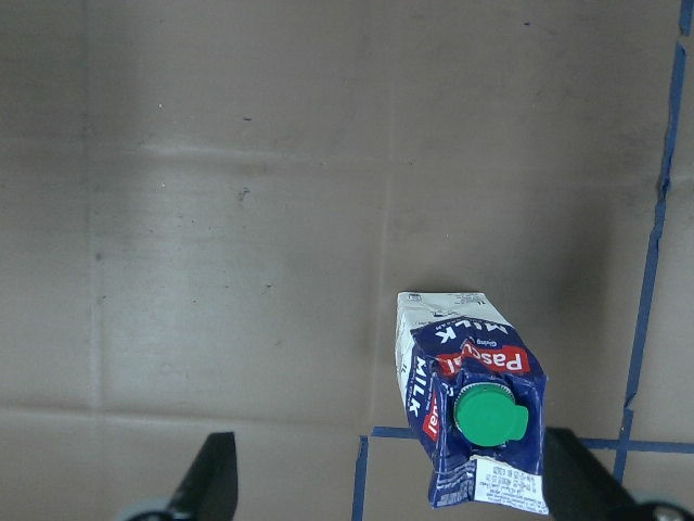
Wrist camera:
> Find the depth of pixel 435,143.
I'd estimate 42.6 cm.
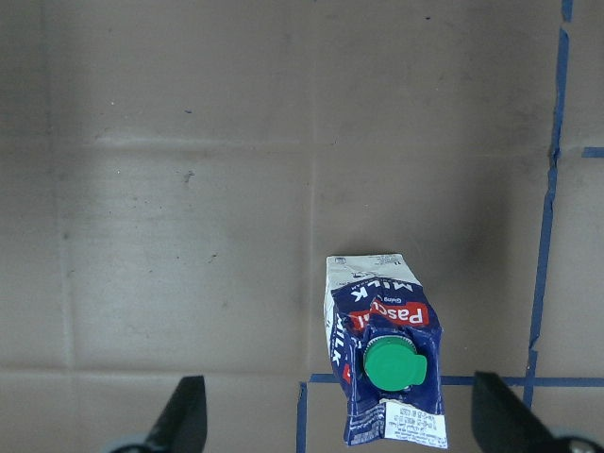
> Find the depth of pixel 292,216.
I'd estimate 43.9 cm.
